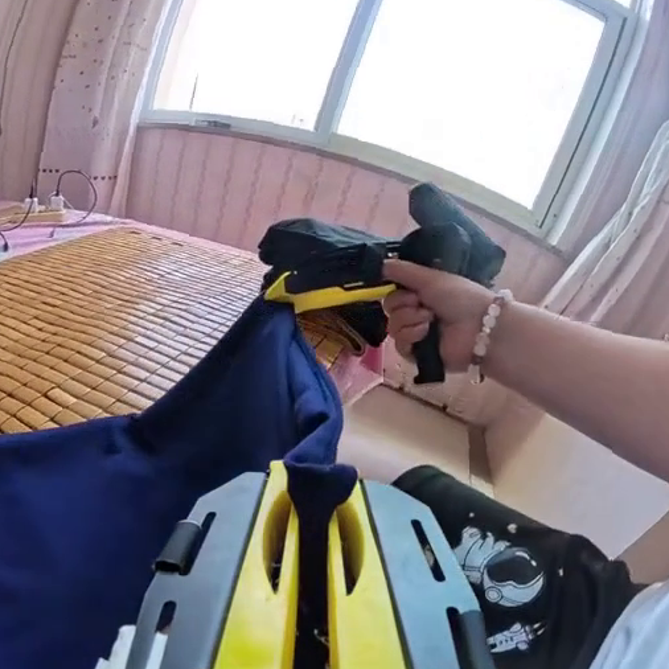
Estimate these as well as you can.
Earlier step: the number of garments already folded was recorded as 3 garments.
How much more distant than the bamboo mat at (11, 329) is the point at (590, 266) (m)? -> 0.82
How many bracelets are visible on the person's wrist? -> One bracelet.
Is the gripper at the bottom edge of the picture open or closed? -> Closed on the fabric.
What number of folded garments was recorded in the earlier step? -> The earlier step recorded 3 garments as already folded.
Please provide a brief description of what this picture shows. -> In a pink room with a bright window, a piece of navy blue fabric is held between a gripper in the foreground and another hand-held gripper, beside a surface covered with a brown tiled mat.
